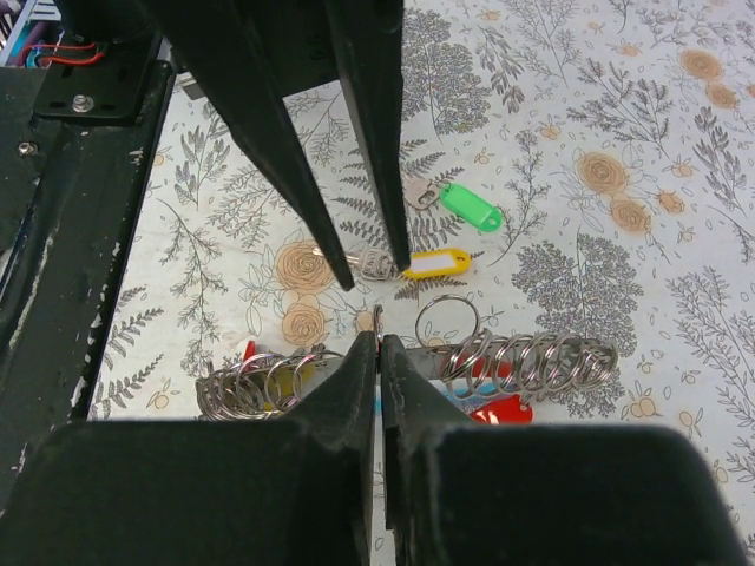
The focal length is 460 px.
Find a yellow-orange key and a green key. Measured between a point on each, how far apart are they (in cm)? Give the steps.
Yellow-orange key: at (433, 262), depth ~ 30.0 cm
Green key: at (470, 205), depth ~ 32.5 cm
Offset in the image plane ~ 5.0 cm
Depth offset = 32.5 - 30.0 = 2.5 cm
Total distance = sqrt(offset in the image plane**2 + depth offset**2) = sqrt(5.0**2 + 2.5**2) = 5.6 cm
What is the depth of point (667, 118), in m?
0.384
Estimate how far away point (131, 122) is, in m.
0.335
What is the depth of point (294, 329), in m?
0.280
